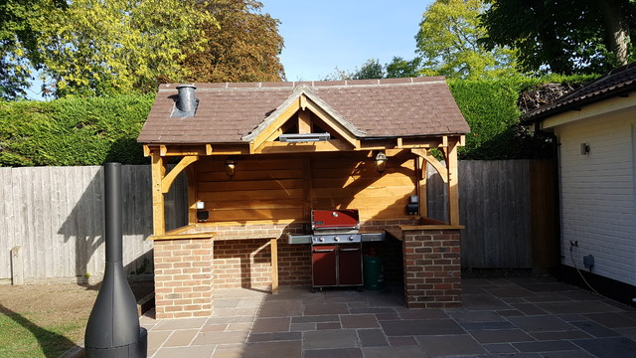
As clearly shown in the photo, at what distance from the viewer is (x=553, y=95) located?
28.9ft

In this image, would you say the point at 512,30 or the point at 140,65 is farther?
the point at 140,65

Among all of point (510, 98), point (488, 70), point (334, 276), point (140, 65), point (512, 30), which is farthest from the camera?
point (488, 70)

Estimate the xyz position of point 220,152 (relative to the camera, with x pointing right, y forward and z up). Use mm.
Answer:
(-1550, 6359, 417)

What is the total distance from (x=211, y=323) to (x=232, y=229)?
7.56 ft

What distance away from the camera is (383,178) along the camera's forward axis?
790 cm

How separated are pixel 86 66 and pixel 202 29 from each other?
604 centimetres

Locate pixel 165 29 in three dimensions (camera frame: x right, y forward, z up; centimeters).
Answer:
(-616, 1622, 604)

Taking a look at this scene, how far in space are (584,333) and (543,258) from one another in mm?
3272

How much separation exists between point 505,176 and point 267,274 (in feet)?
16.8

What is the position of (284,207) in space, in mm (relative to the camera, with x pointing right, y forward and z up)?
(-648, 7820, -552)

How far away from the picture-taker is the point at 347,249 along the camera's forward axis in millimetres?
7055

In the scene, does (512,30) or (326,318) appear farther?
(512,30)

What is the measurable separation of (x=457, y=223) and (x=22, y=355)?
229 inches

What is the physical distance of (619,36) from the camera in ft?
38.2

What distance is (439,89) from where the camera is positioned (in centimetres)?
745

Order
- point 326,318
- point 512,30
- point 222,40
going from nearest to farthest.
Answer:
point 326,318 < point 512,30 < point 222,40

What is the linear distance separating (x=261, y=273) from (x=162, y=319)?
2.19m

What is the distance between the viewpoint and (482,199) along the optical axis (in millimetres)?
8117

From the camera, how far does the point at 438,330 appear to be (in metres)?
5.16

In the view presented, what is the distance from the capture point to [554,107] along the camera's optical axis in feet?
22.7

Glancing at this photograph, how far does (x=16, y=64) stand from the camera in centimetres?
1578
